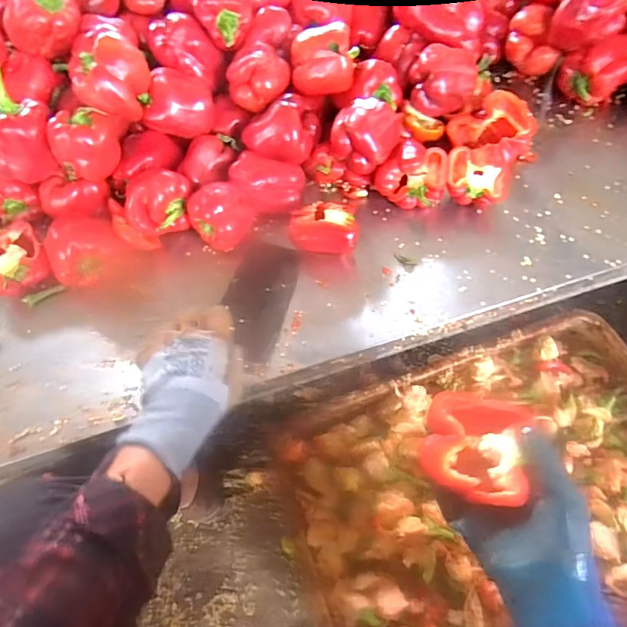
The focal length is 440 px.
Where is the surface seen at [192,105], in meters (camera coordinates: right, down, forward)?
(-0.159, -0.274, 0.580)

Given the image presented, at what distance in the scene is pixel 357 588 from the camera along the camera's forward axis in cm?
52.5

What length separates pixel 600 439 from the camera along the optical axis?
584 millimetres

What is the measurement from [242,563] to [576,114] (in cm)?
89.1

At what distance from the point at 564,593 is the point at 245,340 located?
373 millimetres

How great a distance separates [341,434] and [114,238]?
0.399m

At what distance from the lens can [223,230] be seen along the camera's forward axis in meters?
0.564

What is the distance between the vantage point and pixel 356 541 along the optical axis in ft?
1.716

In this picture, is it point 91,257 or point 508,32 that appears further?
point 508,32

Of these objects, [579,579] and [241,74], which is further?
[241,74]

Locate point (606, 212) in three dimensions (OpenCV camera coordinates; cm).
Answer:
(38.5, -13.2, 57.8)

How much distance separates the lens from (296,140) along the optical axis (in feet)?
1.902

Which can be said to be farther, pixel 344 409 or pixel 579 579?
pixel 344 409

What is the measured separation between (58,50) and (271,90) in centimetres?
27.8

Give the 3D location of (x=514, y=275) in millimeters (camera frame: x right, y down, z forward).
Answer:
(249, -47, 548)

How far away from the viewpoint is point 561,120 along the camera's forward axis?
2.158ft

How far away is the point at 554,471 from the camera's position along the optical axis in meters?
0.326

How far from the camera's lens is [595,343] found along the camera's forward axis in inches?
24.88

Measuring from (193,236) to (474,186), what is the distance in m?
0.386

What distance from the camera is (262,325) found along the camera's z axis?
53.7 cm

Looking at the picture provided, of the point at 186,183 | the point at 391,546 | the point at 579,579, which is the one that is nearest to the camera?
the point at 579,579

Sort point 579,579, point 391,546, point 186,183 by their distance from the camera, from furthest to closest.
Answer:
point 186,183, point 391,546, point 579,579

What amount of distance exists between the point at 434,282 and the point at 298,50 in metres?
0.363
